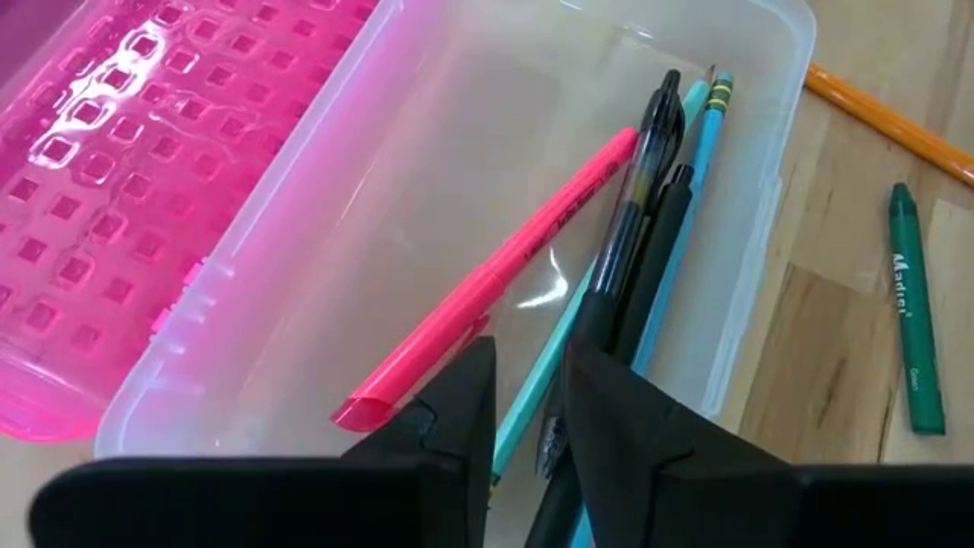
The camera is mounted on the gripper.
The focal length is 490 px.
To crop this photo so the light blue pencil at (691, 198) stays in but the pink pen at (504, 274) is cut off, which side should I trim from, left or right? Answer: left
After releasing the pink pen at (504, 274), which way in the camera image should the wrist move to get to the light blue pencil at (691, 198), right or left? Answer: right
